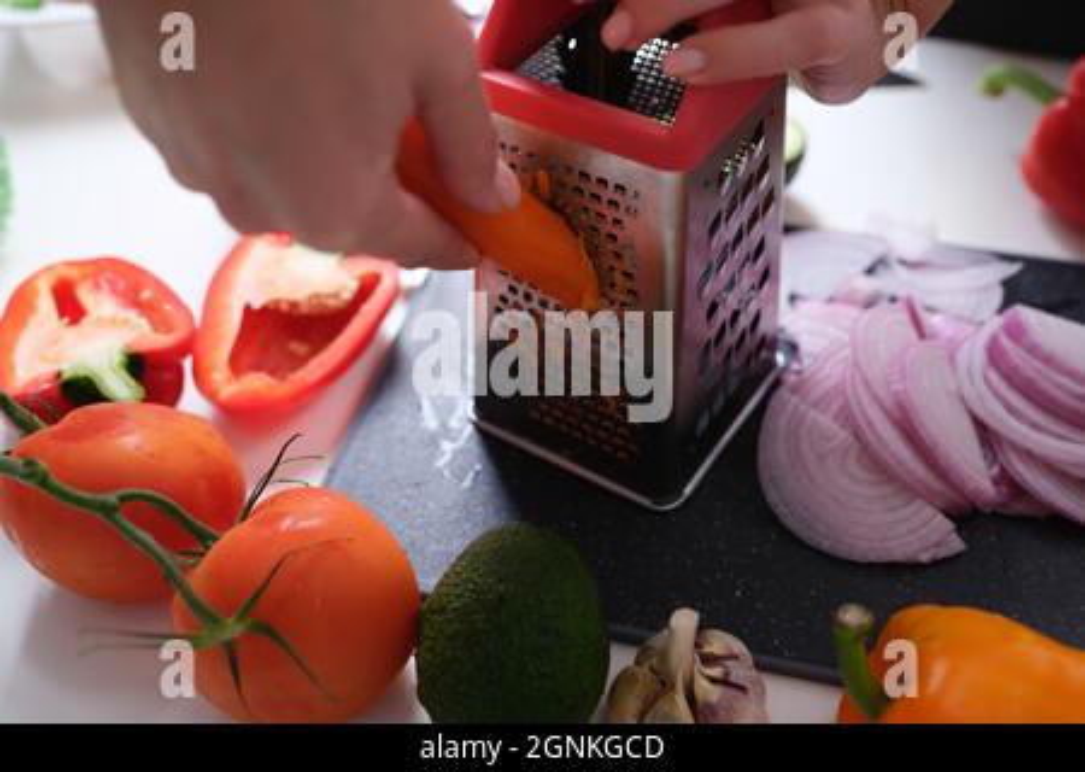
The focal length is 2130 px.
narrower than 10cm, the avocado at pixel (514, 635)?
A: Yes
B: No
A: Yes
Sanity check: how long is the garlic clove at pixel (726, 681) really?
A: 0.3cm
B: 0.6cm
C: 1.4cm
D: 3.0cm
D: 3.0cm
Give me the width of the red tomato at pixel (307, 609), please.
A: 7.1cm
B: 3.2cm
A: 7.1cm
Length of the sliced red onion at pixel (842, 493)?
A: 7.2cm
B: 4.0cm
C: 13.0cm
A: 7.2cm
